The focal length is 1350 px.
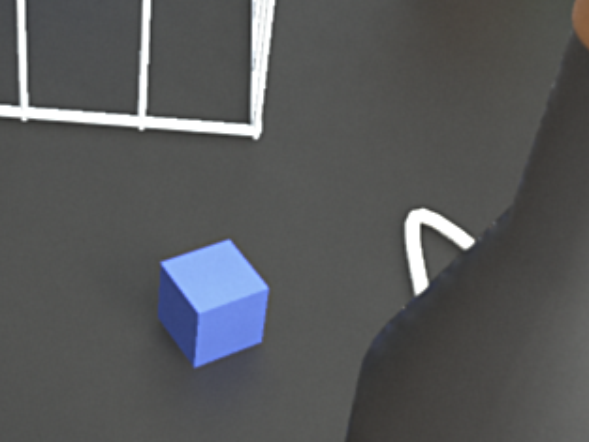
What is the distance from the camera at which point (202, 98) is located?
2.182 feet

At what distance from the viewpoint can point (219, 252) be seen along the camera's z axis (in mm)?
540

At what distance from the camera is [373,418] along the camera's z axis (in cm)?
27.7

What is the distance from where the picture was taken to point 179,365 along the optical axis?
1.755 feet

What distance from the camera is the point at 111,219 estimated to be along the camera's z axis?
594mm

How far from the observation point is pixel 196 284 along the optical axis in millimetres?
526
